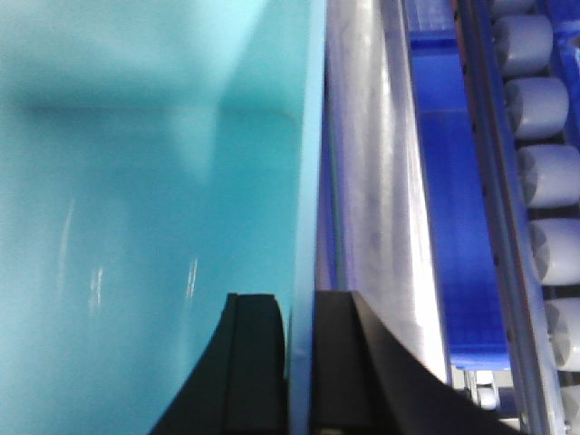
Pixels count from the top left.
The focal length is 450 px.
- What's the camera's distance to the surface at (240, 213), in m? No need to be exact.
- 0.24 meters.
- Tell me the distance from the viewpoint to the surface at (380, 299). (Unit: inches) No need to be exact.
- 7 inches.
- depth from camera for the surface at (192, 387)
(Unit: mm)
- 79 millimeters.
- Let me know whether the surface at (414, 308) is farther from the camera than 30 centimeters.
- No.
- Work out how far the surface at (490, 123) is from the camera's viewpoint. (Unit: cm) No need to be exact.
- 24 centimeters.
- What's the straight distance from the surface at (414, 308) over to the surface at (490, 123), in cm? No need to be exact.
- 12 centimeters.
